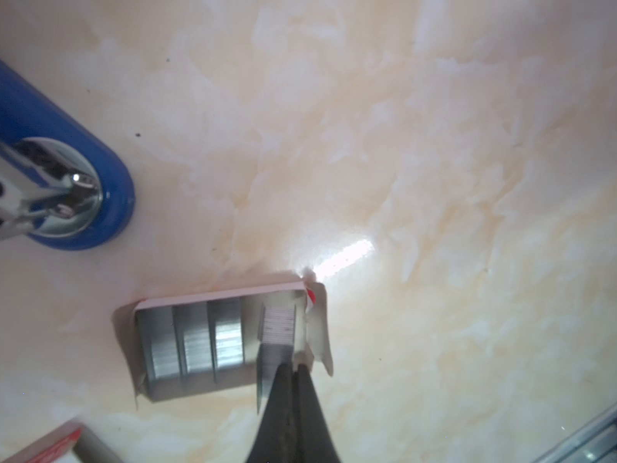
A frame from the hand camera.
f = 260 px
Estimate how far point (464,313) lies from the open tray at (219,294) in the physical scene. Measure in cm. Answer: Around 13.1 cm.
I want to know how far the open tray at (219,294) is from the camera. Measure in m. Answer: I'd estimate 0.105 m.
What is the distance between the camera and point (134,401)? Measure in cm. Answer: 10.8 cm, roughly.
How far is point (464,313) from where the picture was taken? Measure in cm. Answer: 14.9 cm or so.
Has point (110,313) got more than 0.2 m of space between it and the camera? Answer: No
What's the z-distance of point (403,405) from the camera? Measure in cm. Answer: About 15.3 cm from the camera.
